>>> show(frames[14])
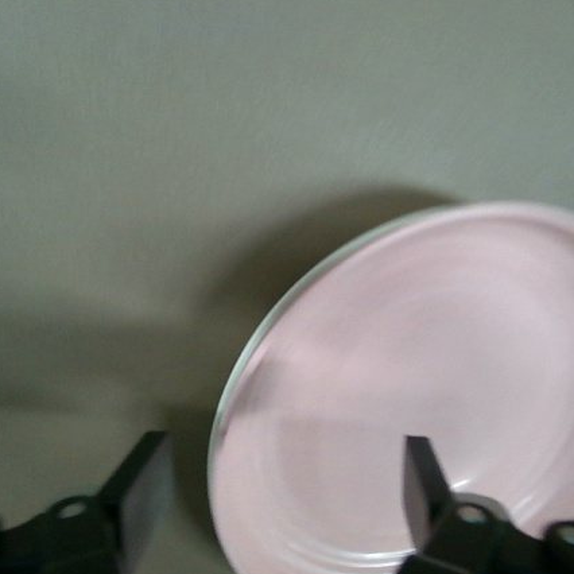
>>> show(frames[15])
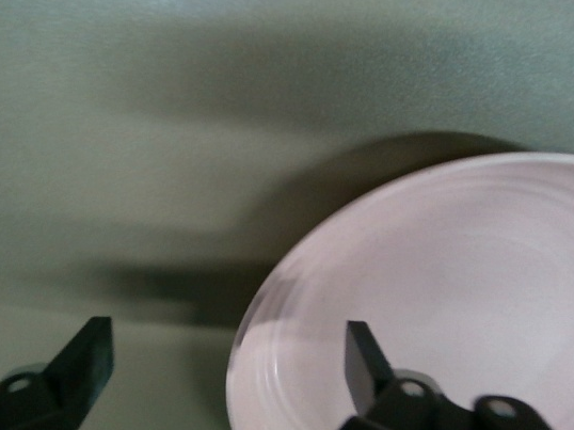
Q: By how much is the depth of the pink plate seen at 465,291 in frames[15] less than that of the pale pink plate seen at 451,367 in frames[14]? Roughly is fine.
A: 41 millimetres
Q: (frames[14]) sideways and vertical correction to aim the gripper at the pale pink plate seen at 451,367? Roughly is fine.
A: right 66 millimetres; up 19 millimetres
